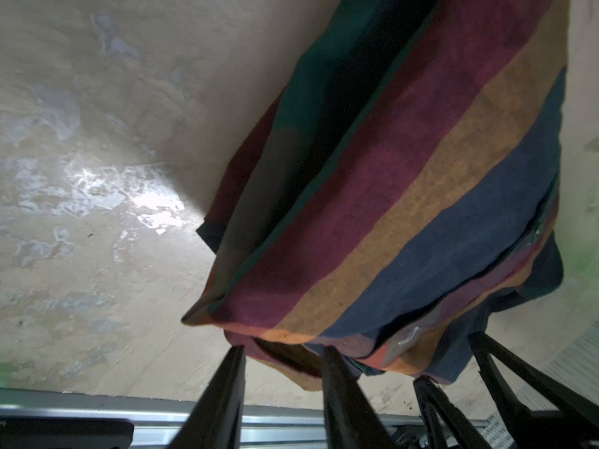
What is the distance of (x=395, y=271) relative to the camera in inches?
5.21

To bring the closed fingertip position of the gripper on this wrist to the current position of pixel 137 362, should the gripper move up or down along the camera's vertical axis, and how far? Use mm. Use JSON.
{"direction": "down", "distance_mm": 40}

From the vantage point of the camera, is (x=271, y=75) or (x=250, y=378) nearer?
(x=271, y=75)

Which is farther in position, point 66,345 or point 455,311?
point 455,311

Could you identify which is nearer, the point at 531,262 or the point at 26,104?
the point at 26,104

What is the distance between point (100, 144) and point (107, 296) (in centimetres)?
8.3

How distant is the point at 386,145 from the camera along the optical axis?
0.095 meters

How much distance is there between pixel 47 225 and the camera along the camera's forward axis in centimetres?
11.2

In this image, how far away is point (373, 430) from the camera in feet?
0.206

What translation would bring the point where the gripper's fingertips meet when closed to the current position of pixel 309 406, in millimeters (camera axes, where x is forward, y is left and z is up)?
(187, -17, -138)

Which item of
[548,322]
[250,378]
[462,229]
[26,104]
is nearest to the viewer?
[26,104]

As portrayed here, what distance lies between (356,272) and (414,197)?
0.039 metres

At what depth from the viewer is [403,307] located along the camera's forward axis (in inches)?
6.63

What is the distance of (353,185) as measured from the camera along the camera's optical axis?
0.096 metres

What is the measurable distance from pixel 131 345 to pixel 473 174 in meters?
0.215

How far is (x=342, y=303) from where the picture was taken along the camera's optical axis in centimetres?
12.6

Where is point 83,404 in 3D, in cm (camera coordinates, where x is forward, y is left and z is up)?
(16.8, 15.0, -11.7)

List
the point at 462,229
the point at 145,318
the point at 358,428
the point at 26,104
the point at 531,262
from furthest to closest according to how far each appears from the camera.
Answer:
the point at 531,262 > the point at 145,318 > the point at 462,229 > the point at 26,104 > the point at 358,428

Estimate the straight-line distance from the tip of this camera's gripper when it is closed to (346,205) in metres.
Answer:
0.060

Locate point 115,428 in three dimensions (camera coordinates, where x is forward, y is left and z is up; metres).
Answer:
(0.184, 0.138, -0.143)

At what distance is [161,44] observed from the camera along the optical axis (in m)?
0.099

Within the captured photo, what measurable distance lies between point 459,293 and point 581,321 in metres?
0.580

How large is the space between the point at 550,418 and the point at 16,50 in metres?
0.352

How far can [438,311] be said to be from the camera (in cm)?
18.3

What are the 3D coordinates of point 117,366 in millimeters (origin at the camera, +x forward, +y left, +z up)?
(164, 123, -90)

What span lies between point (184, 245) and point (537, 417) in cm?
27.3

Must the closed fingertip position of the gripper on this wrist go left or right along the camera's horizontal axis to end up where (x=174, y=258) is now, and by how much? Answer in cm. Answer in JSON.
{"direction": "left", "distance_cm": 6.7}
